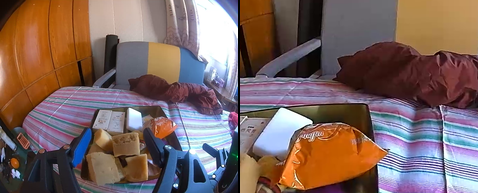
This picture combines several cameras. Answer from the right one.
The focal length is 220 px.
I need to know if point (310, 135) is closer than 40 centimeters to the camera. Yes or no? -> yes
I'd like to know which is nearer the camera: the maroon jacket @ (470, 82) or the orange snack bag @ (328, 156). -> orange snack bag
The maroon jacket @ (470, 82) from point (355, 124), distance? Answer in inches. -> 9.9
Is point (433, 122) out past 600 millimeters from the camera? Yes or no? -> no
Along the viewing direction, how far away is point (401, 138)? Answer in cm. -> 34.7
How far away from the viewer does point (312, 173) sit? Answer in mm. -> 193
